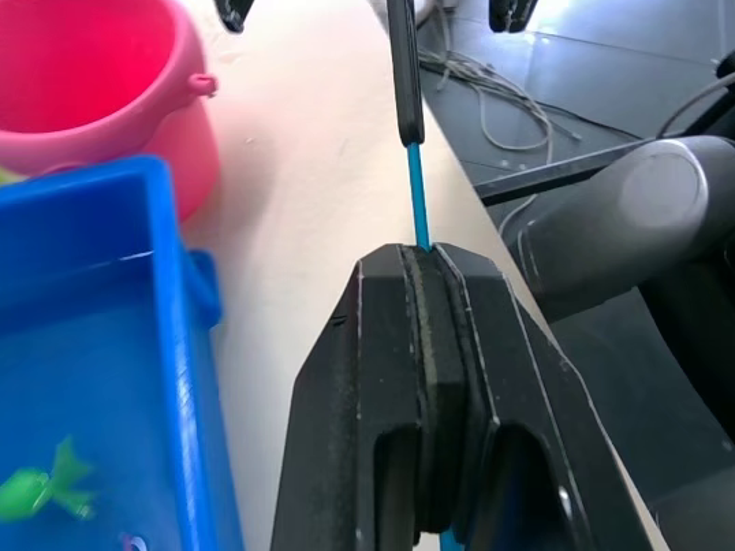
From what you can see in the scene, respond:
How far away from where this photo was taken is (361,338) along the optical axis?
2.54 inches

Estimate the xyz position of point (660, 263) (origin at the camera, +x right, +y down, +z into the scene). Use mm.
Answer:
(255, -11, 455)

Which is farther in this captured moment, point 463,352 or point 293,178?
point 293,178

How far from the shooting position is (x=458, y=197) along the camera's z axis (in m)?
0.331

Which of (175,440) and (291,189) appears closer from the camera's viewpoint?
(175,440)

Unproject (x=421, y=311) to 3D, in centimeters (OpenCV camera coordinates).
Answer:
(0.7, 0.5, 7.0)

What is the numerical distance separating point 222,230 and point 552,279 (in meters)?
0.317

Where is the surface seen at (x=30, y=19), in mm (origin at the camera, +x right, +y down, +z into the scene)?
(-175, -133, 289)

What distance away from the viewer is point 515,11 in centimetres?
10.5

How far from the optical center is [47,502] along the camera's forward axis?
0.749 feet

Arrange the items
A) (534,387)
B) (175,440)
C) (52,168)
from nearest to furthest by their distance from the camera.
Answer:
(534,387) < (175,440) < (52,168)

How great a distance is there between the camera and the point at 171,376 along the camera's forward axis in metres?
0.192

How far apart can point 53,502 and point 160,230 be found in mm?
124

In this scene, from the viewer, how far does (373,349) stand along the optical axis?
2.49 inches

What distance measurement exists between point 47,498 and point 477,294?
0.234 metres

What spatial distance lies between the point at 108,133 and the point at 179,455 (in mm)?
156

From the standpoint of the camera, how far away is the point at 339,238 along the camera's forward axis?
325mm

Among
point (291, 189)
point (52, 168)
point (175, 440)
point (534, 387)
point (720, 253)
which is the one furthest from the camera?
point (720, 253)

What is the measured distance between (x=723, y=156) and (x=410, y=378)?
1.565 feet

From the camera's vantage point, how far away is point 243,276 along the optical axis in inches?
12.28

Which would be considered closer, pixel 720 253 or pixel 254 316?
pixel 254 316

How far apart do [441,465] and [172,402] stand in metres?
0.149

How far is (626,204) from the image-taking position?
446 mm
